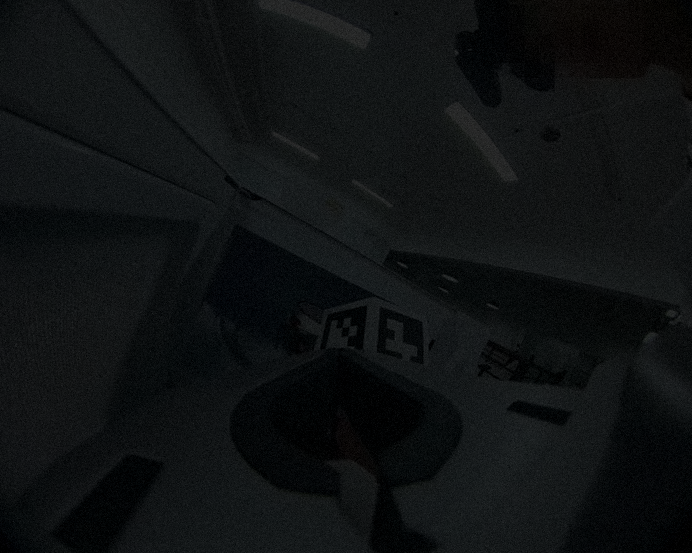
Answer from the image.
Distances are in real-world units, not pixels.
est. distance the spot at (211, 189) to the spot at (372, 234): 5.63 m
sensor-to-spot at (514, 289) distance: 4.77 m
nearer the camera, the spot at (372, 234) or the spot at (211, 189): the spot at (211, 189)
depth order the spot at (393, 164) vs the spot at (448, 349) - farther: the spot at (393, 164)
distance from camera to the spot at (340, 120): 3.36 m
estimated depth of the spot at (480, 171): 2.81 m
